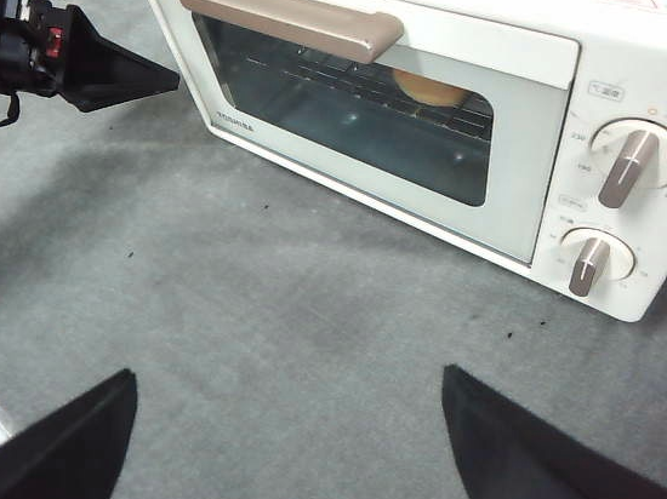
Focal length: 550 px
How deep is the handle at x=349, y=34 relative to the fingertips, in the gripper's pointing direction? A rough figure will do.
roughly 18 cm

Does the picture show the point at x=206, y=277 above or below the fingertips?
above

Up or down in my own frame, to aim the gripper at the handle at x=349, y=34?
up

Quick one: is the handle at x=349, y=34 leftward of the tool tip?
no

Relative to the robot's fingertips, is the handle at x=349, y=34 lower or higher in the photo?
higher

